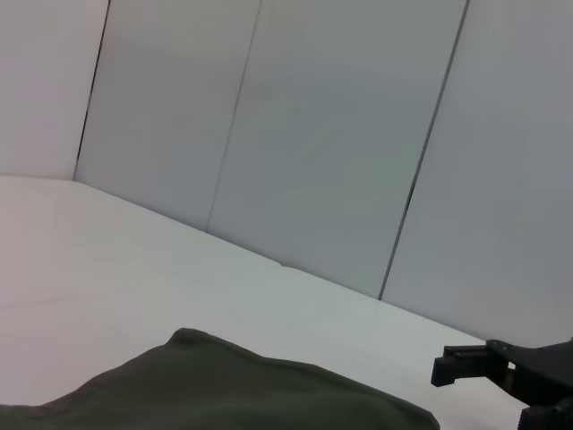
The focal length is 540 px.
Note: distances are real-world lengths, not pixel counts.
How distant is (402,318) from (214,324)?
0.342 meters

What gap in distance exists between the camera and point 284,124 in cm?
96.7

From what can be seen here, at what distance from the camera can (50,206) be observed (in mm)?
933

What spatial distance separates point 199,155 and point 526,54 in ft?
1.940

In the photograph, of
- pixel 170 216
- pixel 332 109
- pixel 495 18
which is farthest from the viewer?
pixel 170 216

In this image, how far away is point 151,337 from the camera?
516 millimetres

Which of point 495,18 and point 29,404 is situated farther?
point 495,18

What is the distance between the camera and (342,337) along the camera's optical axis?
0.660 metres

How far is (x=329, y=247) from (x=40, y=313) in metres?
0.524

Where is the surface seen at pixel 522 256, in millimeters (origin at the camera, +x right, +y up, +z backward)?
(346, -54, -786)

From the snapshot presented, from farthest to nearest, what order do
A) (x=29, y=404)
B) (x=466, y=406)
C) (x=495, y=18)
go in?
(x=495, y=18)
(x=466, y=406)
(x=29, y=404)

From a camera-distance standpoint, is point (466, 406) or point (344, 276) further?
point (344, 276)

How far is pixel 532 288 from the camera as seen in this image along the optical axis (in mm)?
782

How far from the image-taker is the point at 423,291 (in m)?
0.856

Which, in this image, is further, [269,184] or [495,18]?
[269,184]

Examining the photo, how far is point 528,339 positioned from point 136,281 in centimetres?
55.2

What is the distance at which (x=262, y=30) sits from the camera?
0.981 meters

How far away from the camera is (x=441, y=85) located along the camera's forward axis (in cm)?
83.0

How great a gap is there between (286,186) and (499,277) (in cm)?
37.8

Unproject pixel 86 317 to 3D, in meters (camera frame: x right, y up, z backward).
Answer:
(-0.184, -0.094, -0.522)

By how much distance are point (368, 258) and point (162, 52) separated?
586 mm

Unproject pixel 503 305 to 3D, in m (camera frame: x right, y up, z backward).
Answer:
(0.325, -0.126, -0.802)

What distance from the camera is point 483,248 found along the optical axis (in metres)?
0.809
